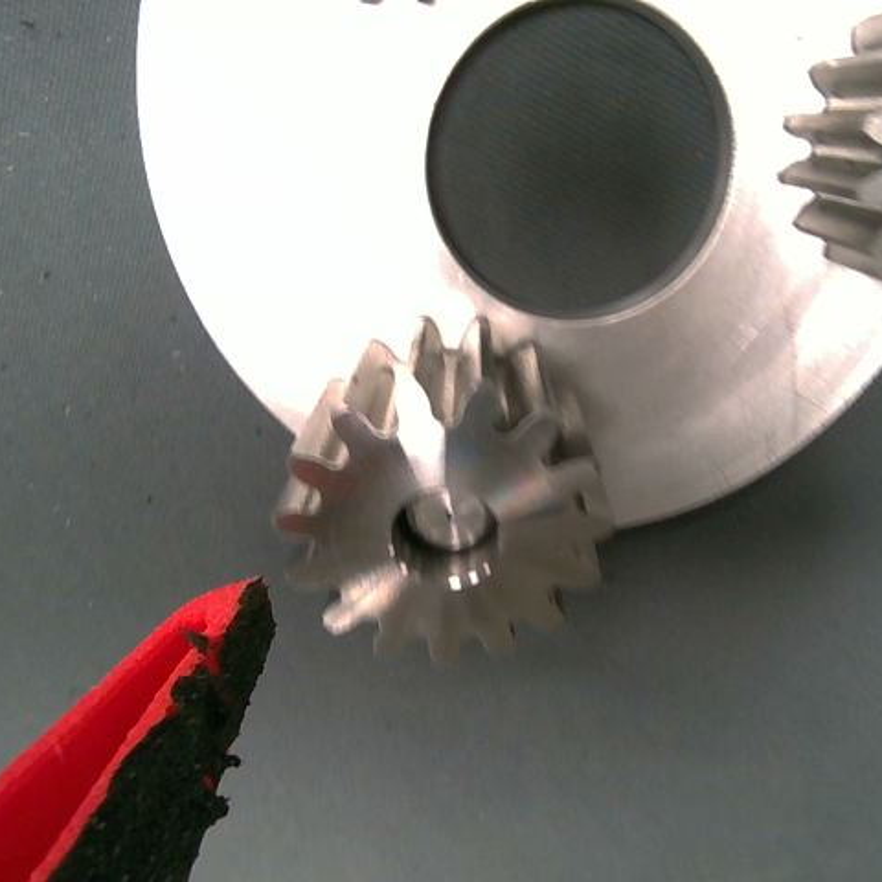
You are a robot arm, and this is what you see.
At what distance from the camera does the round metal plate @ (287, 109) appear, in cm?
10.8
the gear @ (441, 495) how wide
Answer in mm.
44
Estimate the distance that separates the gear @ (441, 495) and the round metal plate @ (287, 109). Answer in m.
0.063
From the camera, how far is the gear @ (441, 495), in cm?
10.5
